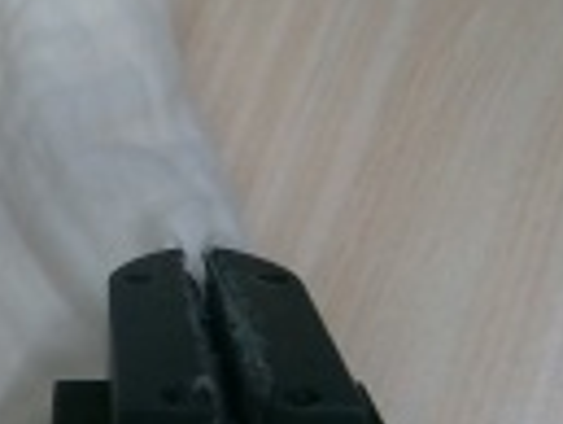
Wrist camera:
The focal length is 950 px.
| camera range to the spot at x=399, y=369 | 0.138 m |
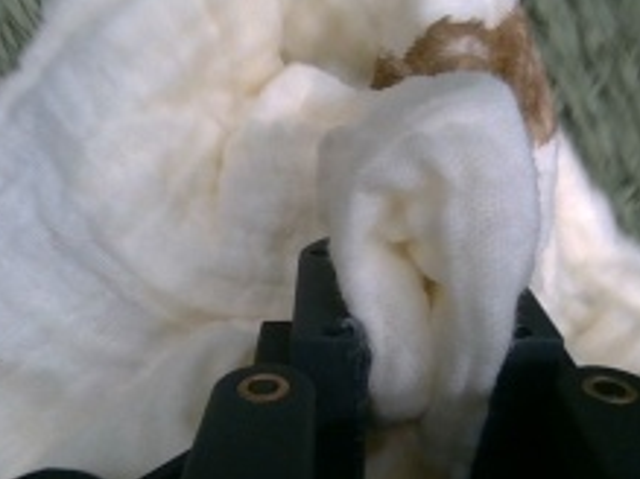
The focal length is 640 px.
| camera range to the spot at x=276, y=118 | 0.105 m |
